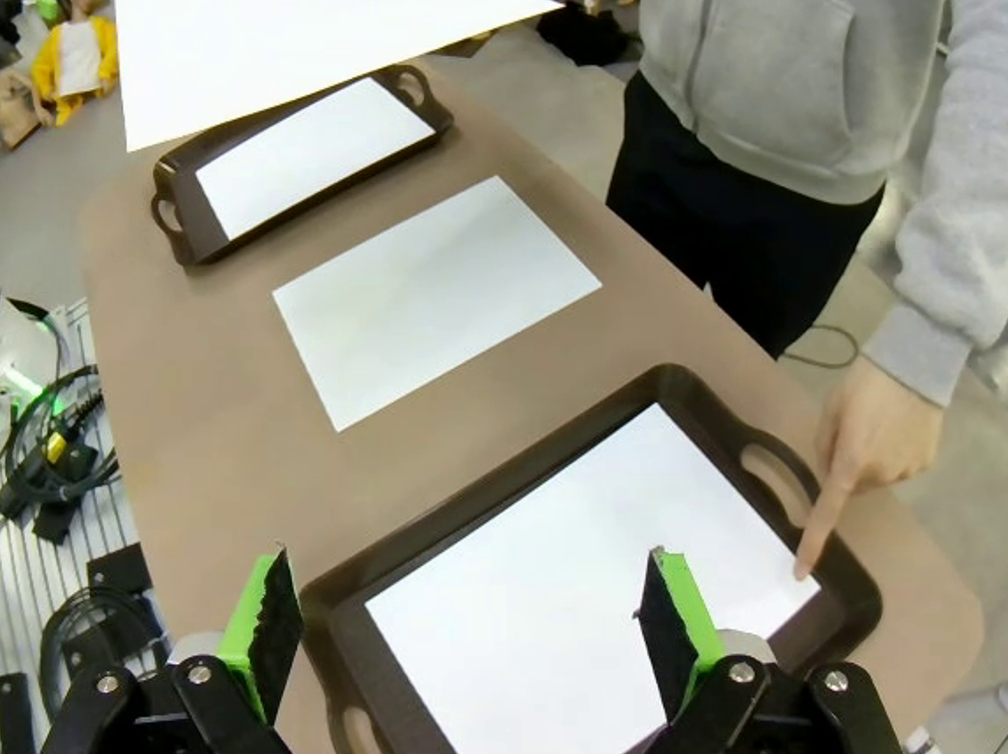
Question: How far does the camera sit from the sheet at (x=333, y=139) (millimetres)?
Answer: about 816 mm

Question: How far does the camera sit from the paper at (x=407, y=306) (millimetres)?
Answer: about 647 mm

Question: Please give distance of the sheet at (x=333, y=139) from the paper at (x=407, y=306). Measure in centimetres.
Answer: about 32.7 cm

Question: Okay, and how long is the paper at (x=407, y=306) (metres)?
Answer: about 0.291 m

